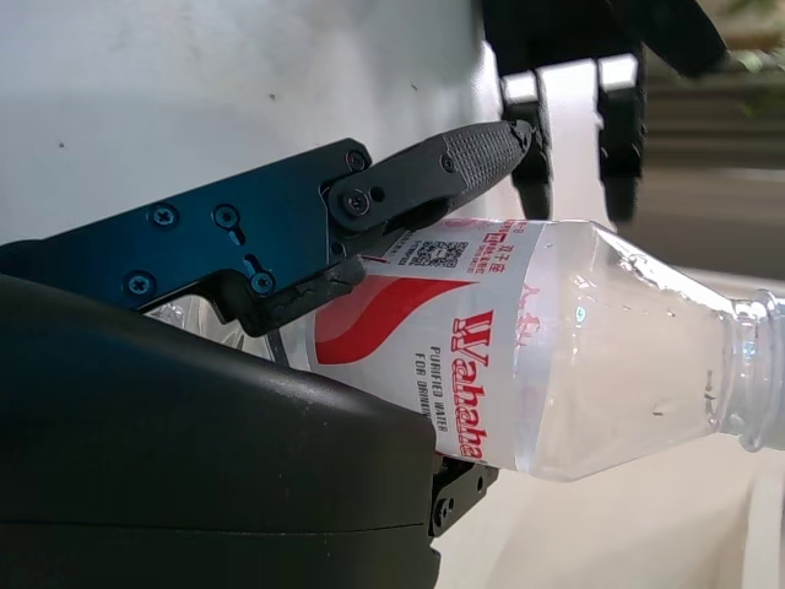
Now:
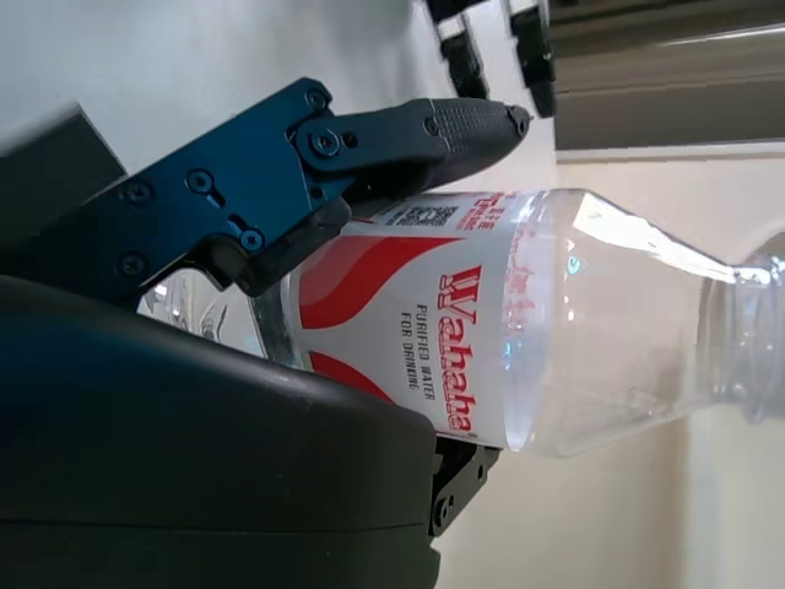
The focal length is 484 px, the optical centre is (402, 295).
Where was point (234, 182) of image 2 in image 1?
moved
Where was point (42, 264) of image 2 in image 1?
on the gripper
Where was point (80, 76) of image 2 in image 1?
out of view
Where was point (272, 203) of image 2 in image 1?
moved
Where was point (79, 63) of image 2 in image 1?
out of view
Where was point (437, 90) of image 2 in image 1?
hidden
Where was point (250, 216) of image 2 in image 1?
moved
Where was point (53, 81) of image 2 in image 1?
out of view
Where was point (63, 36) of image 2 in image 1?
out of view
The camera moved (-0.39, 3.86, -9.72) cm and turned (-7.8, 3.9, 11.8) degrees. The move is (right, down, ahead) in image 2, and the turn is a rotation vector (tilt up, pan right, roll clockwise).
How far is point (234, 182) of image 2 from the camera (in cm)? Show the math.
Same point in image 1: it moved, so can't triangulate
Estimated depth ≈ 7.6 cm
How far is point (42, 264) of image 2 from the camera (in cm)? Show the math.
Same point in image 1: it moves with the camera, so can't triangulate
Estimated depth ≈ 6.3 cm
